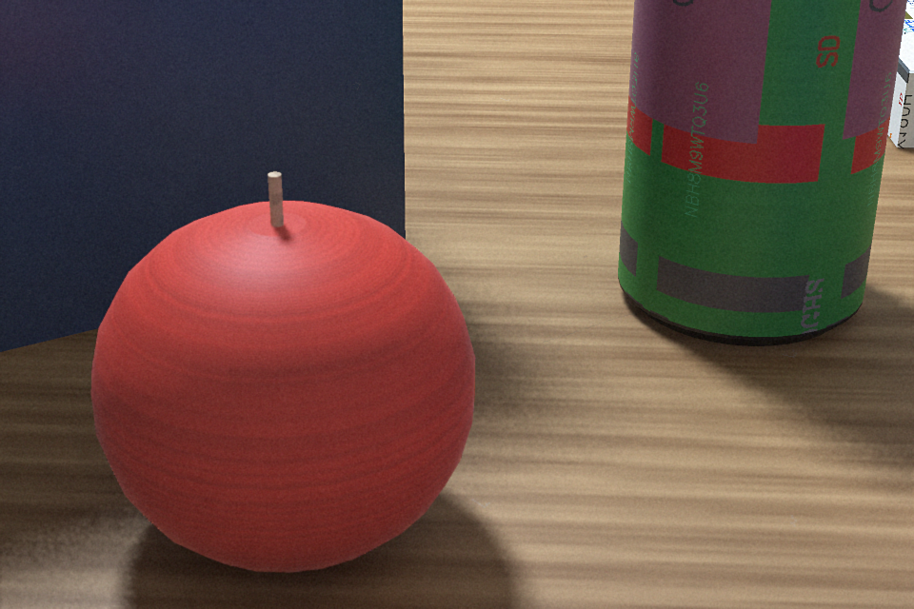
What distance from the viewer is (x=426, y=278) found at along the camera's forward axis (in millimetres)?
289

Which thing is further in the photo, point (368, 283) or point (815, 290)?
point (815, 290)

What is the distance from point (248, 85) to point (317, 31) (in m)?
0.023

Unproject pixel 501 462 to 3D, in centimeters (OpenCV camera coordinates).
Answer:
(1.0, 3.6, 34.0)

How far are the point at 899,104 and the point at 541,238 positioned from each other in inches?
5.71

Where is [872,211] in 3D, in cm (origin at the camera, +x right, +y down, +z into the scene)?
(10.6, -2.4, 38.3)

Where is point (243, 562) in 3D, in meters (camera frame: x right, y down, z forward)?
(-0.040, 0.049, 0.284)

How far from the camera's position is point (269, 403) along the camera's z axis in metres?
0.264

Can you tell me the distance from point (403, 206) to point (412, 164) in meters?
0.070

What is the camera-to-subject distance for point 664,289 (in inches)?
15.24

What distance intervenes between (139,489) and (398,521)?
49 mm

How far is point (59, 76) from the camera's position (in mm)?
361

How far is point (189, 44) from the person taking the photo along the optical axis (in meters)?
0.375

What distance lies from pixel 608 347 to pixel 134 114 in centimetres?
13.3

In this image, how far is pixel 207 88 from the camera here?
38.2 centimetres

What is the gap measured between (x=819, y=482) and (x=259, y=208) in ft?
0.451

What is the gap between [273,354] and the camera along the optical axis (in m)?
0.265

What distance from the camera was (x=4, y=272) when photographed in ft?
1.230

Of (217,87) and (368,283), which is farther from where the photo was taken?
(217,87)

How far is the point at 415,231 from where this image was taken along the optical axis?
0.448m
